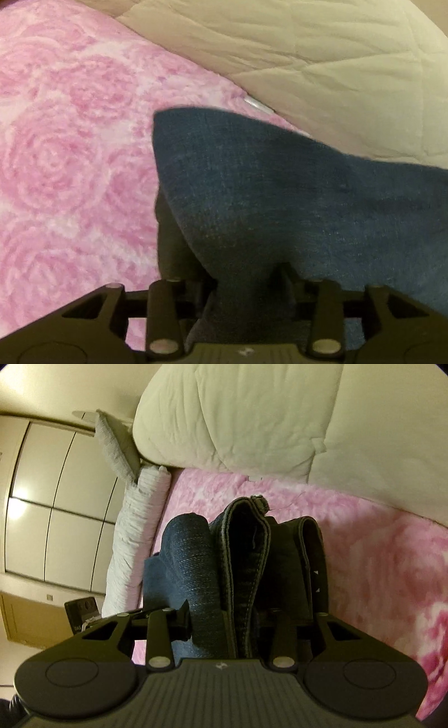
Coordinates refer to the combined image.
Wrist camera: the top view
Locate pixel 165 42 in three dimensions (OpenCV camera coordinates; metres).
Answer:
(-0.095, -0.220, 0.389)

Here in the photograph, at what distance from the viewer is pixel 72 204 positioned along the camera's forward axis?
0.242 meters

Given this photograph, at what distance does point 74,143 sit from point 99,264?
0.436 ft

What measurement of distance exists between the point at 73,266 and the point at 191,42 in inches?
13.76

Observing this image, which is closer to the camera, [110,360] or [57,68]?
[110,360]

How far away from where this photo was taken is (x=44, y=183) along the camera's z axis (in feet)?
0.781

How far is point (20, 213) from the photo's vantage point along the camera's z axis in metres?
0.216

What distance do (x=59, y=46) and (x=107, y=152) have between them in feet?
0.674

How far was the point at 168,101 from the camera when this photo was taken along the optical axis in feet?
1.105

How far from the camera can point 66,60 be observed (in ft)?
1.012

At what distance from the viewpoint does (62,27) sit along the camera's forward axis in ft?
1.084

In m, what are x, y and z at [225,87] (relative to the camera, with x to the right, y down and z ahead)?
(0.001, -0.138, 0.385)

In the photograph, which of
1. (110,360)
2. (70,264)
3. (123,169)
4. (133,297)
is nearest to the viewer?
(110,360)

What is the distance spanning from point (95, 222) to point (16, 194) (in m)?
0.096

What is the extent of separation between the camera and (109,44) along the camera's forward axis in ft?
1.135

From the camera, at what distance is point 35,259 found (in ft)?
0.675

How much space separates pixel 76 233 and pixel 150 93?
194 mm

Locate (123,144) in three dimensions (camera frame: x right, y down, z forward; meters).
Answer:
(-0.112, -0.042, 0.290)

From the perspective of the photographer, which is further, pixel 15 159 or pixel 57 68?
pixel 57 68

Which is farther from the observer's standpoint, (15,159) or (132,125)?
(132,125)

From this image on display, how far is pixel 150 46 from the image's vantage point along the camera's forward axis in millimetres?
371

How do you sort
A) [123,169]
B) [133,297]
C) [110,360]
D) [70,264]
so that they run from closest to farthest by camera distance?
[110,360], [133,297], [70,264], [123,169]

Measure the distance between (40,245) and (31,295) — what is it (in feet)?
0.160
